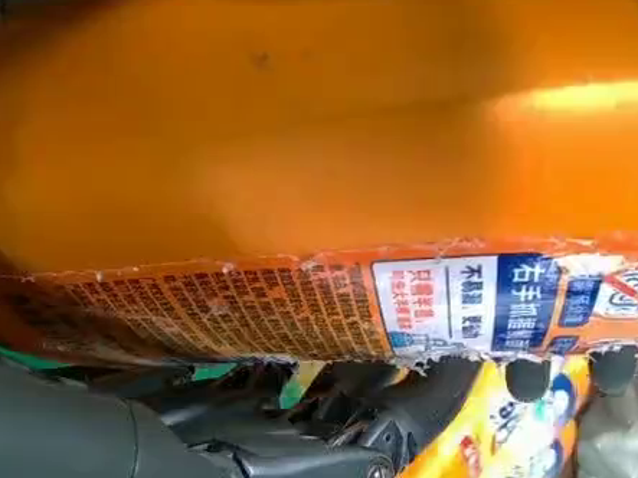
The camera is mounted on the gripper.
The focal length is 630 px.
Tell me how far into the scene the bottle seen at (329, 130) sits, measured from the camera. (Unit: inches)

3.1

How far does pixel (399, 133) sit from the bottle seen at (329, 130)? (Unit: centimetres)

0.9

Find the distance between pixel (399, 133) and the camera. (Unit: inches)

3.0

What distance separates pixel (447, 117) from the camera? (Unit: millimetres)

76

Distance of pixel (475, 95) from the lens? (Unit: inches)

2.9

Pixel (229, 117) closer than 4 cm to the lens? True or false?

false

